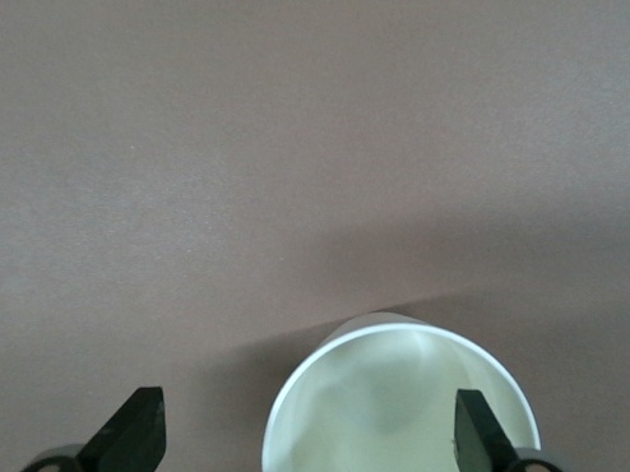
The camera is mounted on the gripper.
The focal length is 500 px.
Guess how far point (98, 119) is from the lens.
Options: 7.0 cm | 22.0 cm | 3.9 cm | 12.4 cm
22.0 cm
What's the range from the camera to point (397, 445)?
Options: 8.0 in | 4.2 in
8.0 in
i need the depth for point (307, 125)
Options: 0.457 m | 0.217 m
0.217 m
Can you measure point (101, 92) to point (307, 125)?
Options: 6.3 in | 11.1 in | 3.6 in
3.6 in
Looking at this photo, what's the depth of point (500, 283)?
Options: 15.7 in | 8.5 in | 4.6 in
8.5 in
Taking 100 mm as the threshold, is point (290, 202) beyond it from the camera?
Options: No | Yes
Yes
